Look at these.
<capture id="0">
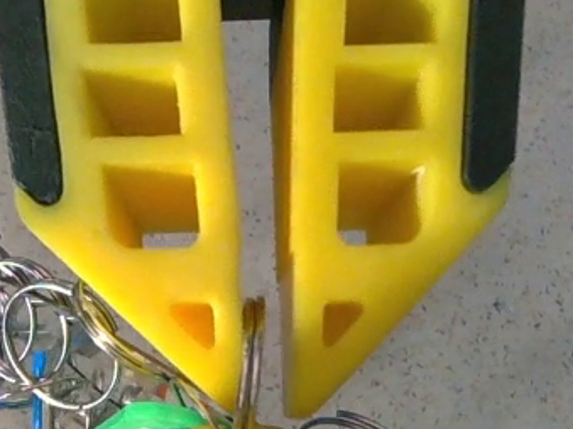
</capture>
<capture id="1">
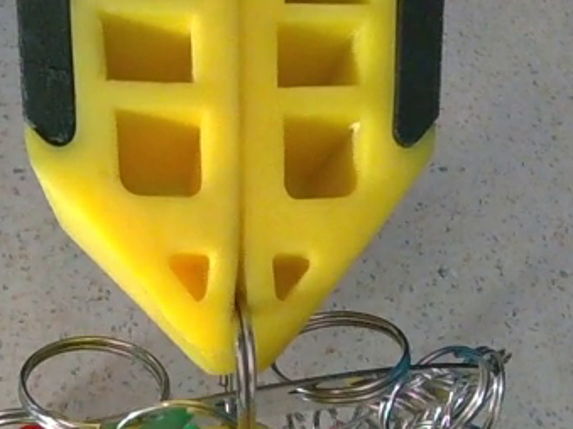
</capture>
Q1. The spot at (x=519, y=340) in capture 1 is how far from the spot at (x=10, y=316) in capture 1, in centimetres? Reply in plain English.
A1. In the real scene, the spot at (x=10, y=316) in capture 1 and the spot at (x=519, y=340) in capture 1 are separated by 24.5 cm, point to point.

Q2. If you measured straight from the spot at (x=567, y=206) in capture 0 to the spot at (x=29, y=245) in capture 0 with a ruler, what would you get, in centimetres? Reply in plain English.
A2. Going straight from the spot at (x=567, y=206) in capture 0 to the spot at (x=29, y=245) in capture 0 covers 27.9 cm.

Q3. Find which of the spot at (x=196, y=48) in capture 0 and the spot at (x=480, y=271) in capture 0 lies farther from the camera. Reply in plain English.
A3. Comparing the spot at (x=196, y=48) in capture 0 with the spot at (x=480, y=271) in capture 0, the object at greater depth is the spot at (x=480, y=271) in capture 0.

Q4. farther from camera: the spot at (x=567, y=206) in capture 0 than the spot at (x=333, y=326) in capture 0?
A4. yep

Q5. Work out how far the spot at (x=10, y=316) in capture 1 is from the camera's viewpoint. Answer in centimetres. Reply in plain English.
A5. The estimated depth of the spot at (x=10, y=316) in capture 1 from the camera is 27.6 cm.

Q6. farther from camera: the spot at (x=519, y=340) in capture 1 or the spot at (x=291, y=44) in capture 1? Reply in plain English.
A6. Of the spot at (x=519, y=340) in capture 1 and the spot at (x=291, y=44) in capture 1, the one farther from the camera is the spot at (x=519, y=340) in capture 1.

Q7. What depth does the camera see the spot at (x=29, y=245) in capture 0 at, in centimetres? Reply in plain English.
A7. The spot at (x=29, y=245) in capture 0 has a depth from the camera of 29.0 cm.

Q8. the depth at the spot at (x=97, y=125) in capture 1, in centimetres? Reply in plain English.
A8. The distance between the lens and the spot at (x=97, y=125) in capture 1 is 7.6 cm.

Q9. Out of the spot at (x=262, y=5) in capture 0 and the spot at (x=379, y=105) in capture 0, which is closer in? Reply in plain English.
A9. Between the spot at (x=262, y=5) in capture 0 and the spot at (x=379, y=105) in capture 0, the one more in the foreground is the spot at (x=379, y=105) in capture 0.

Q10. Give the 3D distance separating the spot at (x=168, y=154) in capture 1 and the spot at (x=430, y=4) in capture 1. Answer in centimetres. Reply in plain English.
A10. The estimated distance from the spot at (x=430, y=4) in capture 1 to the spot at (x=168, y=154) in capture 1 is 3.8 cm.

